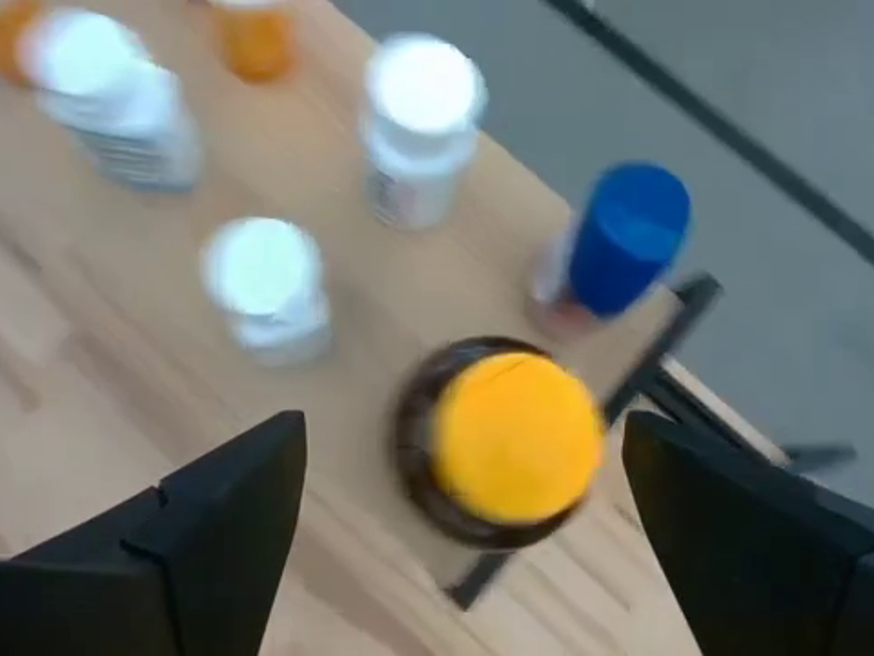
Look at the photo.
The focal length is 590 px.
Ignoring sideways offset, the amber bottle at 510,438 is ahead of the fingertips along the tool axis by 46 mm.
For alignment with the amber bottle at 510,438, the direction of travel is right.
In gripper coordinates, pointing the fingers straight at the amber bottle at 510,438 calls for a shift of 15 mm to the right and 29 mm down.
